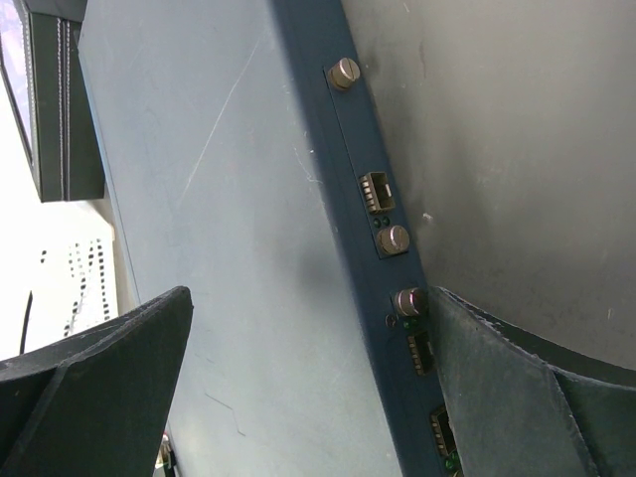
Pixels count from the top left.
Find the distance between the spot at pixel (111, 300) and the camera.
roughly 575 mm
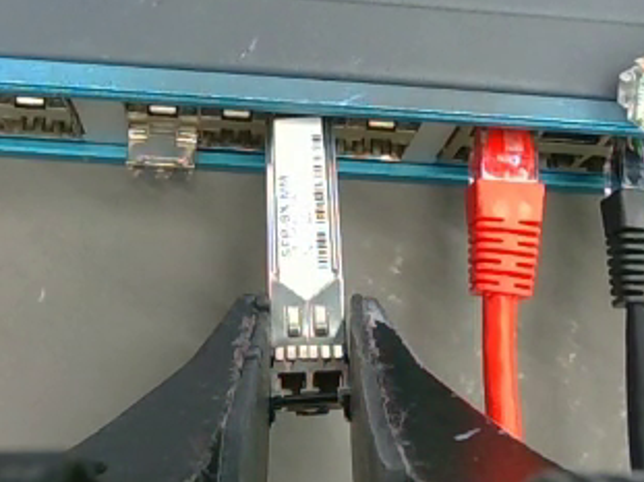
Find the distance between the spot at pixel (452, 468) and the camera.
roughly 76 mm
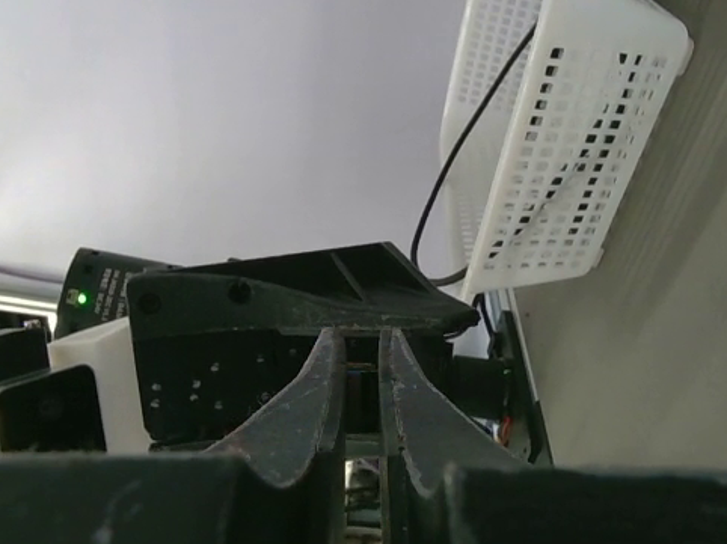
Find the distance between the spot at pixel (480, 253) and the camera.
roughly 402 mm
